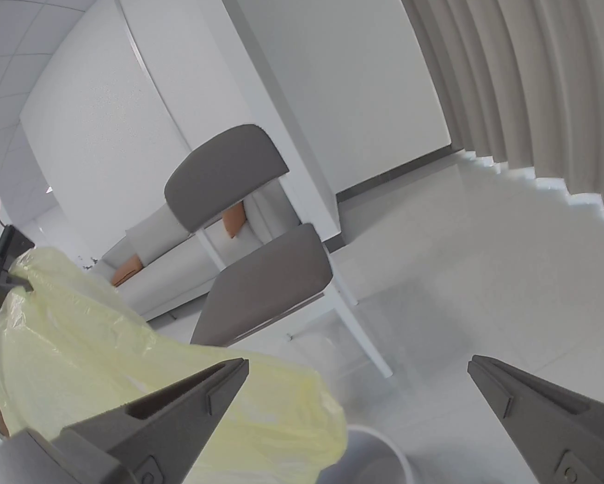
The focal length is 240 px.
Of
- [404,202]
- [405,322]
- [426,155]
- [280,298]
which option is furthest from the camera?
[426,155]

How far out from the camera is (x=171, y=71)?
167.4 centimetres

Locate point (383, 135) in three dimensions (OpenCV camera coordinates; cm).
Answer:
(61.5, -84.3, 172.1)

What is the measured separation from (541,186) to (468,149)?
2.612ft

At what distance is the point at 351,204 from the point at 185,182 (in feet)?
4.46

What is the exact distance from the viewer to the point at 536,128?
70.9 centimetres

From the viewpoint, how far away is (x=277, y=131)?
3.796 feet

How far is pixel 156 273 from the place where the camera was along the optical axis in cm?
170.2

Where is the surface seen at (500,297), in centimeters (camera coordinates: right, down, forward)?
(63.3, 18.4, 59.8)

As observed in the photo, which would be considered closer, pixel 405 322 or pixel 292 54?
pixel 405 322

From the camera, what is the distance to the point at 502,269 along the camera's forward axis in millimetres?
667

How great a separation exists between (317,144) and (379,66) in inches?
30.30

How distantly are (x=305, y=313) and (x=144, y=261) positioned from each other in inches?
86.41

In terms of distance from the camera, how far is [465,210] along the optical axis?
104.6 cm

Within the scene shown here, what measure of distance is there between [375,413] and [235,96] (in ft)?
6.88

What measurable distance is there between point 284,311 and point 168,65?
2.26 m

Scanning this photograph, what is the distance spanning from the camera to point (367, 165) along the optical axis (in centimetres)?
184.4

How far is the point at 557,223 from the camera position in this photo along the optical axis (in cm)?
62.6

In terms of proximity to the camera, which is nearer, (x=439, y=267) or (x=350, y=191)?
(x=439, y=267)

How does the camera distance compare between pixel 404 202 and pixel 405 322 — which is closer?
pixel 405 322

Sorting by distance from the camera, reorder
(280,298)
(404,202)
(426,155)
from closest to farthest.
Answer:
(280,298)
(404,202)
(426,155)

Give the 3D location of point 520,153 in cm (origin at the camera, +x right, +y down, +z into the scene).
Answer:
(117.4, -50.5, 92.4)

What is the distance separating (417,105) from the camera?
62.15 inches
